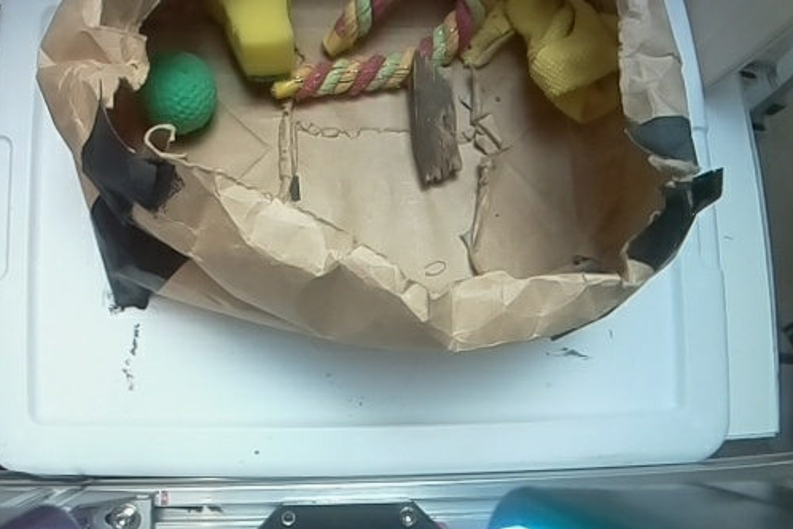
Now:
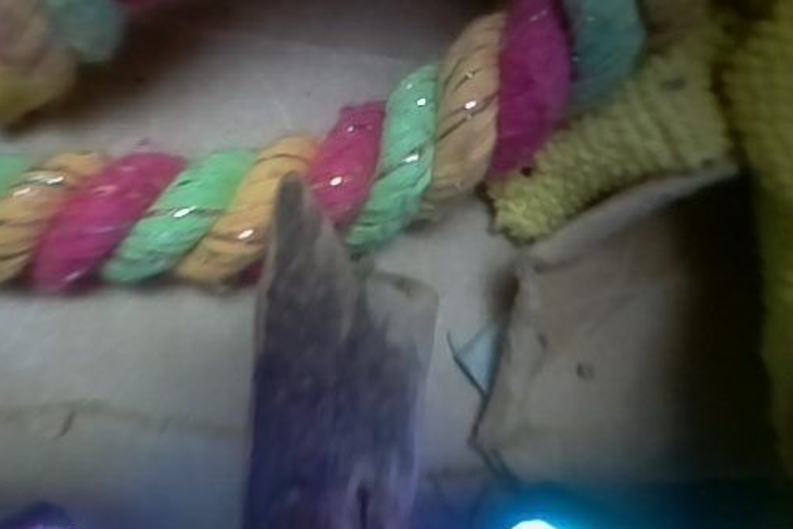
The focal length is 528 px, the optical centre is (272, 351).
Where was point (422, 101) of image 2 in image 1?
[440, 33]
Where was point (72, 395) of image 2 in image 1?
[360, 122]
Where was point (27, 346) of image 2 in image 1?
[346, 111]
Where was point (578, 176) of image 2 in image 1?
[481, 44]
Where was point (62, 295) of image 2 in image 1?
[353, 97]
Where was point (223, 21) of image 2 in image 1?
[383, 24]
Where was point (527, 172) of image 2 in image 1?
[469, 48]
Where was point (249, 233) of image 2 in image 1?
[405, 67]
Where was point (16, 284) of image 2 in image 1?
[341, 96]
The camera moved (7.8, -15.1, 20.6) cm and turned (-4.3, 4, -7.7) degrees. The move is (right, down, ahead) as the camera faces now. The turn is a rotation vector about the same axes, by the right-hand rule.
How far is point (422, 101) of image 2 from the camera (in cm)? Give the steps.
In image 1: (440, 33)
Lens distortion: too large to triangulate
Estimated depth ≈ 6.4 cm
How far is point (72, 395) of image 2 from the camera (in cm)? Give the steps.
In image 1: (360, 122)
Lens distortion: small
With the camera's turn undone = (360, 122) rotated by (4.3, -4, 7.7) degrees = (358, 88)
Parallax in y = 88 − 395 = -307 px
Pixels from centre = 88 − 351 = -263 px
Depth = (focal length × move down − pixels from centre × move ahead) ÷ parallax = (528 × (-15.1) − (-263) × 20.6) ÷ (-307) = (-7972.8 − (-5417.8)) ÷ (-307) = -2555 ÷ (-307) = 8.3 cm
